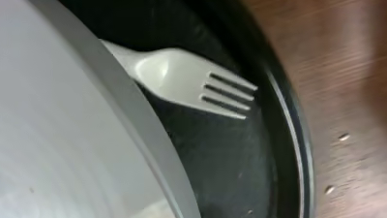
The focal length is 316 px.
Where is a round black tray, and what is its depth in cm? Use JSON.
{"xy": [292, 161], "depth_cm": 18.1}
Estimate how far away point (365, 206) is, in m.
0.211
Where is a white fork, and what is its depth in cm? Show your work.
Position in the image: (188, 77)
Edge pixels: (167, 100), (186, 51)
Size in pixels = sqrt((186 - 167)**2 + (100 - 51)**2) = 53 px
Actual size ~ 2.6 cm
Depth = focal length * actual size / size in pixels = 316 * 2.6 / 53 = 15.5 cm
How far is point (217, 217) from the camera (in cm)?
20.0
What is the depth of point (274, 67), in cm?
15.8
